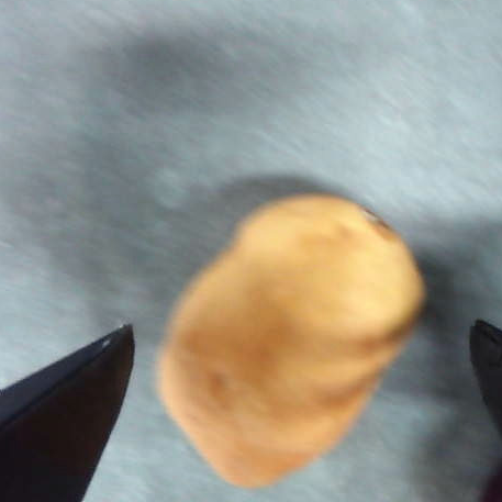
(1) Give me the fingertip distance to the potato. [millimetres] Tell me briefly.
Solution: About 4 millimeters.
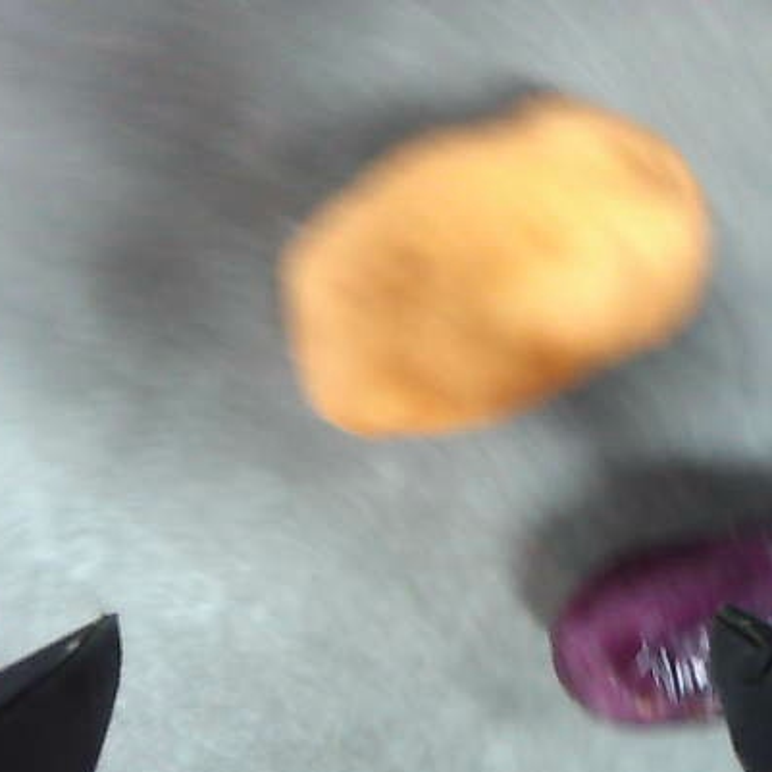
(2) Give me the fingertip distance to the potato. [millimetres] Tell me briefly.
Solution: About 79 millimeters.
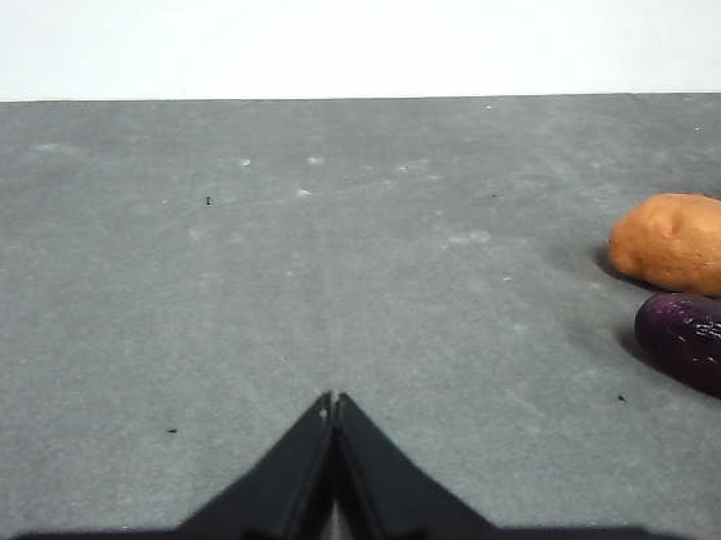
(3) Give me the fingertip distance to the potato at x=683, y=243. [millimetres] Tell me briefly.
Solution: About 305 millimeters.
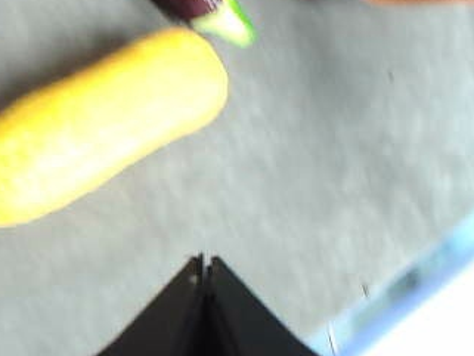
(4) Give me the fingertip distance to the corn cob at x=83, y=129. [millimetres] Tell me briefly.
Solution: About 120 millimeters.
